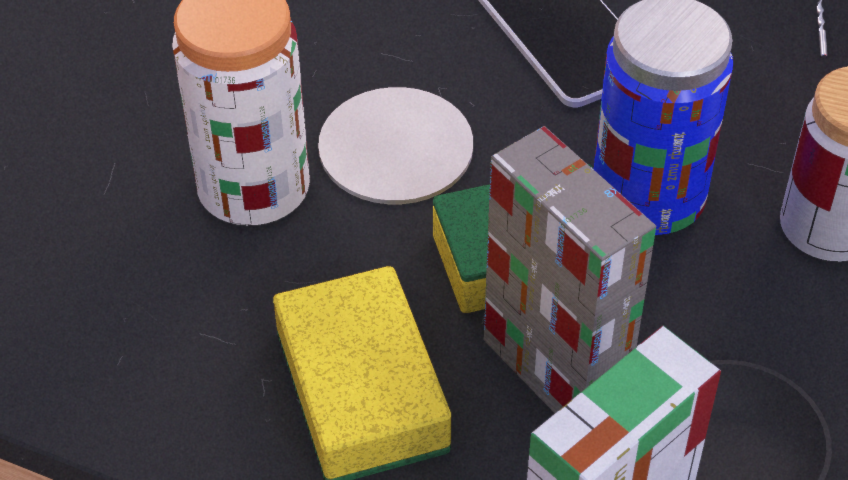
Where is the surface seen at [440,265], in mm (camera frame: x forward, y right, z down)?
(1009, 10, 16)

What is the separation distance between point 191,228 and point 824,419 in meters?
0.407

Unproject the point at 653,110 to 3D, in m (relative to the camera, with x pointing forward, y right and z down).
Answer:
(0.933, 0.133, -0.075)

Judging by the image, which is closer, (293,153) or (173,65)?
(293,153)

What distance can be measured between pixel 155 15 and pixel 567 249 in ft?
1.495

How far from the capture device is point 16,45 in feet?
3.733

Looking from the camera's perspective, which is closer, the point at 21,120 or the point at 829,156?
the point at 829,156

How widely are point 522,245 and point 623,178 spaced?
14.5 cm

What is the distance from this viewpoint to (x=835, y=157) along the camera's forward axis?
0.937 metres

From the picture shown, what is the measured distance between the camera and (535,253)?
858 millimetres

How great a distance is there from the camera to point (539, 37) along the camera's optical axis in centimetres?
112.8

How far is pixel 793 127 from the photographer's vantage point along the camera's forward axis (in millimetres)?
1083

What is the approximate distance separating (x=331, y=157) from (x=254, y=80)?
0.144 metres

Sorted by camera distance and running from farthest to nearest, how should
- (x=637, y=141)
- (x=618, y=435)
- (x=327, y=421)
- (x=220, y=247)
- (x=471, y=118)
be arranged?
1. (x=471, y=118)
2. (x=220, y=247)
3. (x=637, y=141)
4. (x=327, y=421)
5. (x=618, y=435)

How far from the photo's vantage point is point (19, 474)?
1932 millimetres

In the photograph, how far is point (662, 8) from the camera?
947 mm

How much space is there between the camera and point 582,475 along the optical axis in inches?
28.52
